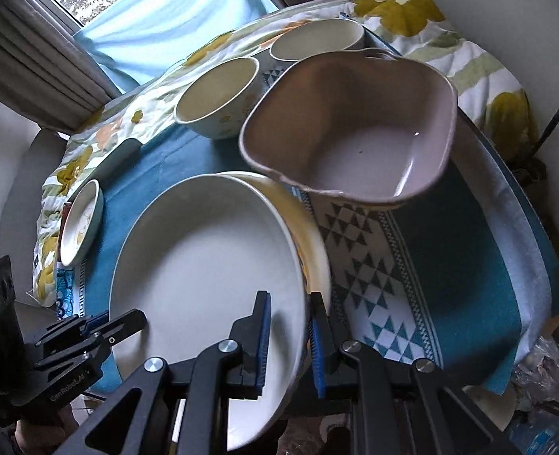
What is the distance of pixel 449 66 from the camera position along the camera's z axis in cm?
40.2

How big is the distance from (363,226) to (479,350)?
0.134 meters

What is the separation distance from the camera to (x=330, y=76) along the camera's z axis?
19.7 centimetres

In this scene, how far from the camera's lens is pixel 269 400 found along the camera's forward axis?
0.302ft

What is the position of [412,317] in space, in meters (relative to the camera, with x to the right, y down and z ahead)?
(0.092, 0.061, 0.141)

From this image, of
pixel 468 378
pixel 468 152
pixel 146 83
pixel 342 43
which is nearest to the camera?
pixel 468 378

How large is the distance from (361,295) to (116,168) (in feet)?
1.529

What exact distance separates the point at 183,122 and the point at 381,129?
20.1cm

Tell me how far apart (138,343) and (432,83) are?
0.313 metres

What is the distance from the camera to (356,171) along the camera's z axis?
0.639ft

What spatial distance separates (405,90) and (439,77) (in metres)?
0.039

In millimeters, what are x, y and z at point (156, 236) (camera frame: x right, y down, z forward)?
(-98, 6, 177)

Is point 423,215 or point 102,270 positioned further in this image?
point 102,270

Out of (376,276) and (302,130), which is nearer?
(376,276)

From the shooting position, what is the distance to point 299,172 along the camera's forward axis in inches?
8.18

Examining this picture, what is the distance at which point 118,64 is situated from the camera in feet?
3.298

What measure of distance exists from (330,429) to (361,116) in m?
0.856

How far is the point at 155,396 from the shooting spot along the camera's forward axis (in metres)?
0.048

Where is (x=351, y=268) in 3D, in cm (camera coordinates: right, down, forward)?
(5.3, 3.0, 17.1)

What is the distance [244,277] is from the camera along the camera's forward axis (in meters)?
0.139

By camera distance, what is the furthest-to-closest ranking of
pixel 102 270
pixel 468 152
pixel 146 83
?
1. pixel 146 83
2. pixel 102 270
3. pixel 468 152

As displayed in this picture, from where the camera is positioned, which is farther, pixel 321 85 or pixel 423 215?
pixel 321 85

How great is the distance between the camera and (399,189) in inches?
6.84
